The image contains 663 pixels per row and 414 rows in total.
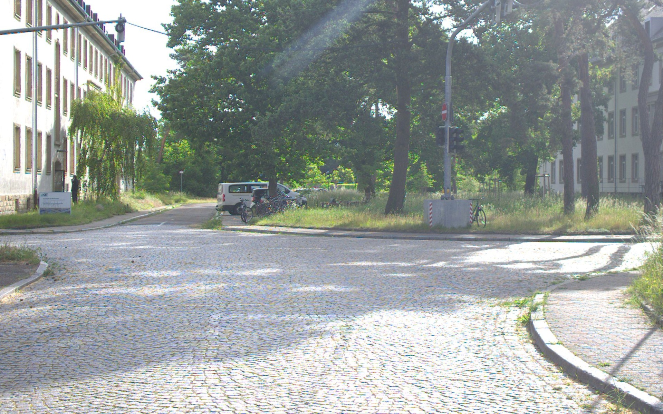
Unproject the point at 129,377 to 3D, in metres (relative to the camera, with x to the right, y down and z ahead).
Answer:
(-1.60, 1.39, 9.49)

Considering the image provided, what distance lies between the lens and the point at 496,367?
1060cm

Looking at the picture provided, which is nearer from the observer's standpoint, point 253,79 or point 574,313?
point 574,313

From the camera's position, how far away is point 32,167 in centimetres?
5552

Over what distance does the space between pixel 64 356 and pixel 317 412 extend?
3500 millimetres

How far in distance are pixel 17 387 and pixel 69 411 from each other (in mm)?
1221

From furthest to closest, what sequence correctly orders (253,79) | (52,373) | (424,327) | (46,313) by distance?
(253,79) → (46,313) → (424,327) → (52,373)

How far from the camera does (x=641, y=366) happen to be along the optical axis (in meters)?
10.0

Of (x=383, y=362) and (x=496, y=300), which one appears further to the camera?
(x=496, y=300)

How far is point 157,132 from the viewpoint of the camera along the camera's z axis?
68.5m

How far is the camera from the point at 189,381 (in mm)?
9250

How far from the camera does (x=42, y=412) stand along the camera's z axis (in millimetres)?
8065

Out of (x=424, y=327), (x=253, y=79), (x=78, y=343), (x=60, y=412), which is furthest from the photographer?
(x=253, y=79)

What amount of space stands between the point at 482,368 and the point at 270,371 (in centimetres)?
200

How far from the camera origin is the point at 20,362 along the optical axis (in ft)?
34.1

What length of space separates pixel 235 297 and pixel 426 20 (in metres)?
30.2

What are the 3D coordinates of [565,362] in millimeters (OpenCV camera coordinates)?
(2112, 1419, 10575)

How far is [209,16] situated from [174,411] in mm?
51027

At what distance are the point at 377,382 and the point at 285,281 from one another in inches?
371

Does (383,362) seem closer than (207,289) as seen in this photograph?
Yes

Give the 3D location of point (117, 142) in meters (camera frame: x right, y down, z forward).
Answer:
(-12.27, -3.46, 68.60)

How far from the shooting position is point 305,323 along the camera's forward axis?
13374mm

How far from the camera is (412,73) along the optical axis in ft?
138
